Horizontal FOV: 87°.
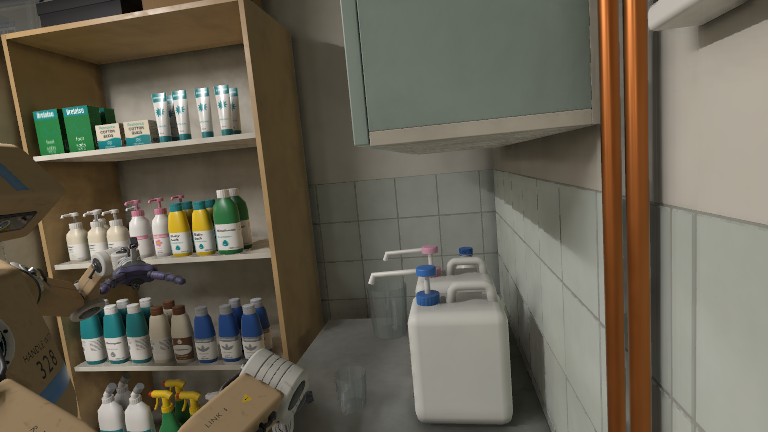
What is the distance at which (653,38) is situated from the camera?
306 mm

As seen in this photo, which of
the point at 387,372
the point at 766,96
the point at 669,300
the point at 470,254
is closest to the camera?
the point at 766,96

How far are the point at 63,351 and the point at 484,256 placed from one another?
1.498m

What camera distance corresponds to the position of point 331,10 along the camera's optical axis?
143.2cm

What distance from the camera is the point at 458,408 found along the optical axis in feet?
2.567

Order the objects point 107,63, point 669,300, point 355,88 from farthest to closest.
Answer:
point 107,63
point 355,88
point 669,300

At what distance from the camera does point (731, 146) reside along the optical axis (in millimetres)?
230

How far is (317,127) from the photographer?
149.6 centimetres

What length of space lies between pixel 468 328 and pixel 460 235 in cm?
73.4

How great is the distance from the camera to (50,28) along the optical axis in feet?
4.003

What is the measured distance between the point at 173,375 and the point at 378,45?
178.4 cm

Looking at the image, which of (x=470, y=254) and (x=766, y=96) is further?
(x=470, y=254)

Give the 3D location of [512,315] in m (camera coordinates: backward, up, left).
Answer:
(-1.191, -0.291, -0.376)

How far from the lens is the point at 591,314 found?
48.9 centimetres

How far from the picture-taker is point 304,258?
4.730ft

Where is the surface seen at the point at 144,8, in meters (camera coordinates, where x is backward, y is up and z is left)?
(-1.240, 0.632, 0.730)

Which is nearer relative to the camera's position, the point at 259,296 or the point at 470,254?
the point at 470,254

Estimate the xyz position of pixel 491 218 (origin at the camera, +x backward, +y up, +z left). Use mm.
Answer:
(-1444, -9, -382)

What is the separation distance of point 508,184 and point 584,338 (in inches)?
24.34

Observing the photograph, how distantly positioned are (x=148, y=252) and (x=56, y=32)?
0.716 metres

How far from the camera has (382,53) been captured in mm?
438

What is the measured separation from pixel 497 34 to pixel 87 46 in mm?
1518

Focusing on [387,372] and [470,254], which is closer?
[387,372]
